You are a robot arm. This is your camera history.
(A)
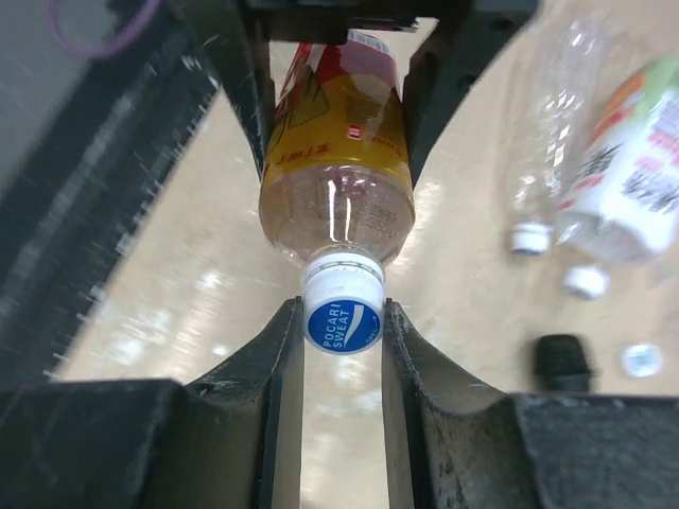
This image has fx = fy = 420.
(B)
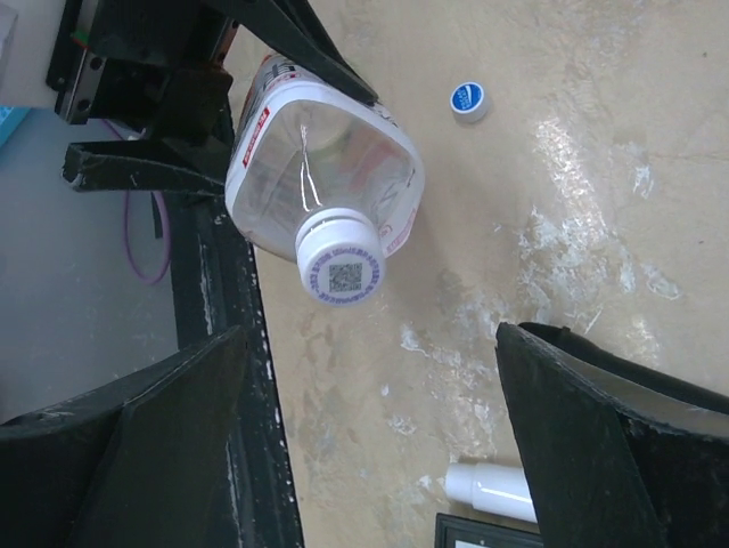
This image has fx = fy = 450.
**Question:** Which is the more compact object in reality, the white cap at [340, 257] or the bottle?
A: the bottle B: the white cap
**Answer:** B

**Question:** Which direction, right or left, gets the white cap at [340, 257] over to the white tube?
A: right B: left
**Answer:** A

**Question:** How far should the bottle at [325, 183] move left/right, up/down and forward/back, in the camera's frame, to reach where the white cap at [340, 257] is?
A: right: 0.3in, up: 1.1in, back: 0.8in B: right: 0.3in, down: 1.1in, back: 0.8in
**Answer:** B

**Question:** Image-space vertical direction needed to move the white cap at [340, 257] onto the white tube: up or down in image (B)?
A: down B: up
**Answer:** A

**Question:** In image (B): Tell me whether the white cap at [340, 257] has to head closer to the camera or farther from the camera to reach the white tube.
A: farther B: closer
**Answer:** A

